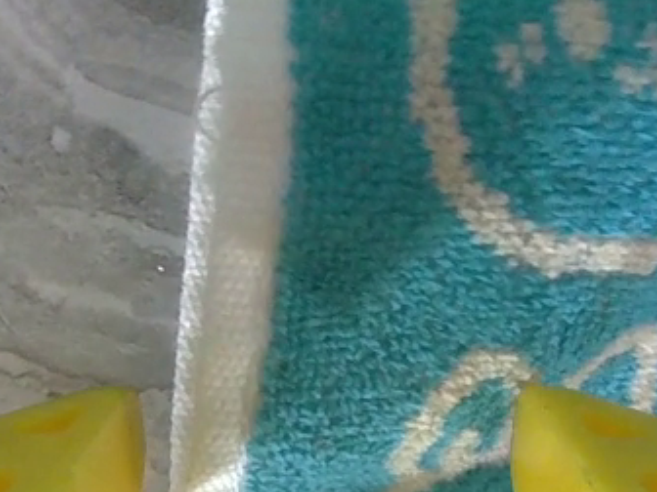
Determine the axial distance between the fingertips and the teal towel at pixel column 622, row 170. Looks like 0.013 m.
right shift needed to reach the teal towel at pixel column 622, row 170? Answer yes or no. Yes
